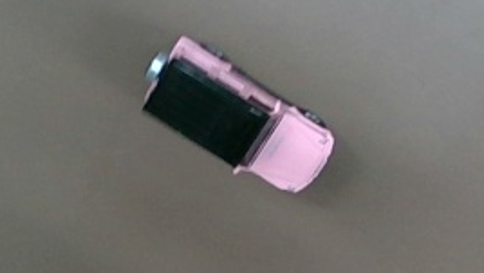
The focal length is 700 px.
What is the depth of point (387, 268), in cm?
51.2
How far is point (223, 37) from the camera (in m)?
0.479
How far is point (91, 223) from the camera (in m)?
0.509
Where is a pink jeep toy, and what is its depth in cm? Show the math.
Location: (273, 140)
Opposite edges: (152, 63), (319, 172)
Span in the image = √((319 - 152)² + (172 - 63)²) = 199 px
Physical span ≈ 12.9 cm
Distance from the camera = focal length · physical span / span in the image = 700 · 12.9 / 199 = 45.4 cm
